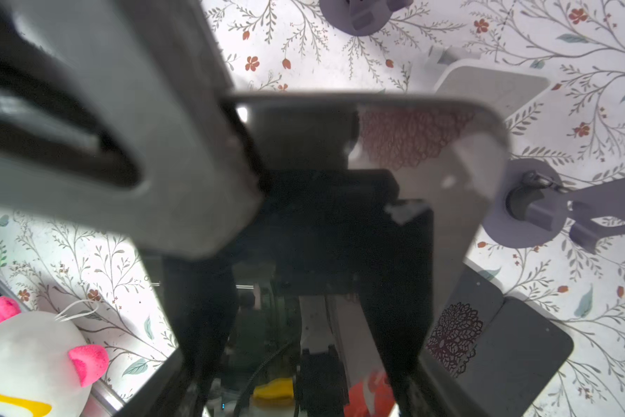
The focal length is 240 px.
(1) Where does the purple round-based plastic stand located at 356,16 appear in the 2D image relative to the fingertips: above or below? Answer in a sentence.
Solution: In the 2D image, the purple round-based plastic stand located at 356,16 is above the fingertips.
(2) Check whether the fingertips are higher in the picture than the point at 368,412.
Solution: Yes.
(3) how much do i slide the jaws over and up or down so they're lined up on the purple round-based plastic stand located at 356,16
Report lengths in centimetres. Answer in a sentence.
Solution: Go 5.5 cm right and 13.6 cm up.
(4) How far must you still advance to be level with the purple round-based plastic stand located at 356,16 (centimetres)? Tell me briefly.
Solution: Roughly 21.3 cm ahead of the tips.
